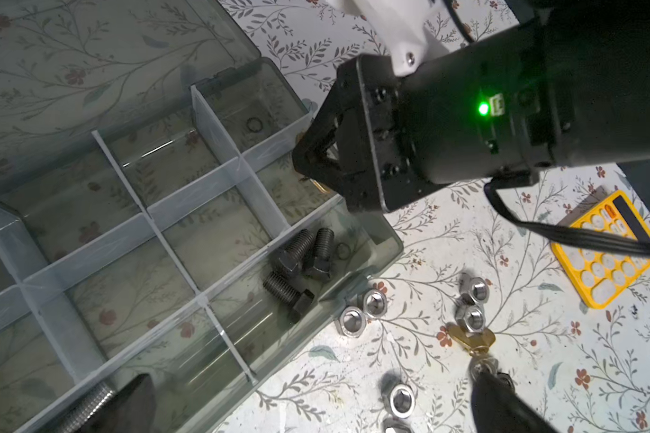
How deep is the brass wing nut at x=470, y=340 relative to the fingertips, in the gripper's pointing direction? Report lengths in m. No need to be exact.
About 0.15 meters.
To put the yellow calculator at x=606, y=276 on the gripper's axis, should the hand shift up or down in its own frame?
It's down in the gripper's frame.
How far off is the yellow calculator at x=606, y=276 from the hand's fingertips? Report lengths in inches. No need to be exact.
Close to 17 inches.
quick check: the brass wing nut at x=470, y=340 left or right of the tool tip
That's right.
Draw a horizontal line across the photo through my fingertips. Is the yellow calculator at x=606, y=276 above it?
Yes.
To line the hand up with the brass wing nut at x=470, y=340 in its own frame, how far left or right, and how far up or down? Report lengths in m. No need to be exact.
You'd move 0.15 meters right and 0.15 meters down.
